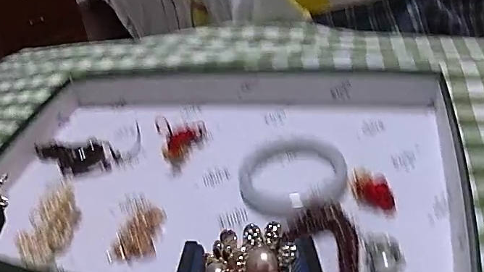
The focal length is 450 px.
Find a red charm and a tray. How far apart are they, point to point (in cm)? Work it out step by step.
Red charm: pixel (370, 189), depth ≈ 25.2 cm
Tray: pixel (390, 124), depth ≈ 31.1 cm
Gap across the image ≈ 5.3 cm
Depth gap = 31.1 - 25.2 = 5.9 cm
Total distance = √(gap across the image² + depth gap²) = √(5.3² + 5.9²) = 7.9 cm
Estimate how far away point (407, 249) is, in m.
0.22
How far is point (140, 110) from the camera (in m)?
0.38
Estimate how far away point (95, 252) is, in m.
0.26
